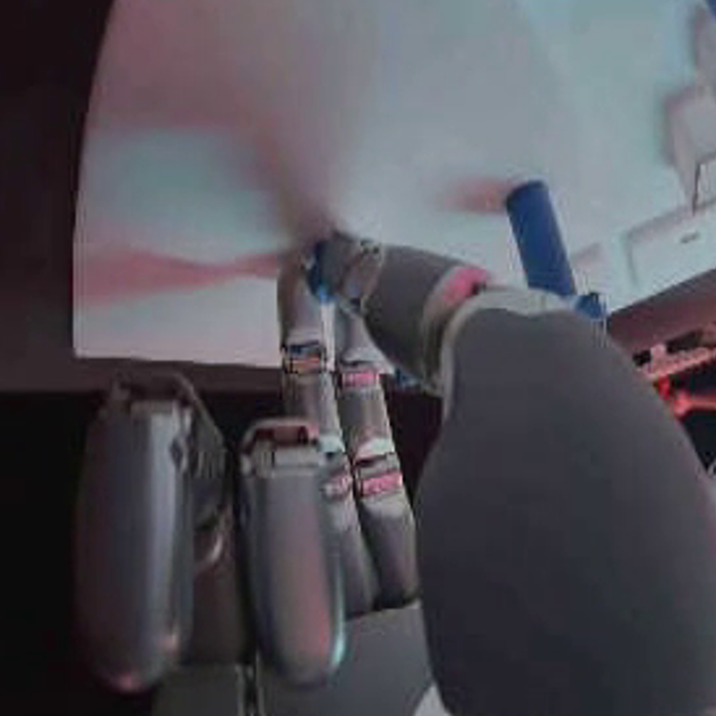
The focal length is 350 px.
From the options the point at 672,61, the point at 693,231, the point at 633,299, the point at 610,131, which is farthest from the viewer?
the point at 633,299

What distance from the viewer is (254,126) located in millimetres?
89

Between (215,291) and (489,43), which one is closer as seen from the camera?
(489,43)

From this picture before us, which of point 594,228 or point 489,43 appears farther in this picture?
point 594,228

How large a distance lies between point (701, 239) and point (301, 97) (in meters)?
0.24

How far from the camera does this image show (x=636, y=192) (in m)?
0.13

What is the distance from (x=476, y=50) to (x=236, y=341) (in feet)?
0.57

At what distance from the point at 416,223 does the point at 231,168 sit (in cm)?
7.3

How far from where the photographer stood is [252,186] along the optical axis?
0.354 ft

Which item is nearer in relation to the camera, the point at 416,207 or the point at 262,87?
the point at 262,87

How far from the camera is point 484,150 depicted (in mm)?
109

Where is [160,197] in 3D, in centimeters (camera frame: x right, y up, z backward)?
(-6.3, 4.1, -10.1)

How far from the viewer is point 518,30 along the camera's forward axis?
0.234ft

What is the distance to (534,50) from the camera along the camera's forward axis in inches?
3.00

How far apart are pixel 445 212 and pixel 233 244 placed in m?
0.08

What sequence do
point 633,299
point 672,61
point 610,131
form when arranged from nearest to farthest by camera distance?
point 672,61 → point 610,131 → point 633,299

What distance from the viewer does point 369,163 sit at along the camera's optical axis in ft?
0.35

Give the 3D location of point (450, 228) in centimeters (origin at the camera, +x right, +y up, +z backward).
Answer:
(3.8, 4.5, -14.4)

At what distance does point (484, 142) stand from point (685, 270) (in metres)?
0.26

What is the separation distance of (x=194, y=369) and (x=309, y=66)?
0.20 m

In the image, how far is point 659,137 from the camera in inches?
3.81

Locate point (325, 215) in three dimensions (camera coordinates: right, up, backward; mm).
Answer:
(-13, 41, -126)

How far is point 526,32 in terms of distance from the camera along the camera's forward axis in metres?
0.07
